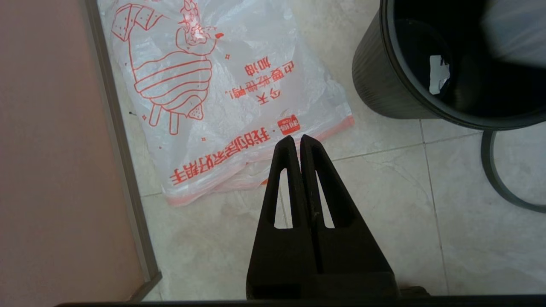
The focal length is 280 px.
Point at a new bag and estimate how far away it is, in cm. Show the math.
Pixel: (213, 107)
Edges: (132, 111), (304, 43)
Apparent size = √((304 - 132)² + (111 - 43)²) = 185 px
True size ≈ 33.4 cm
Depth = focal length × true size / apparent size = 280 × 33.4 / 185 = 50.6 cm
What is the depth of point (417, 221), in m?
0.567
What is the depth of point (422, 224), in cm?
56.7
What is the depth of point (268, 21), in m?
0.505
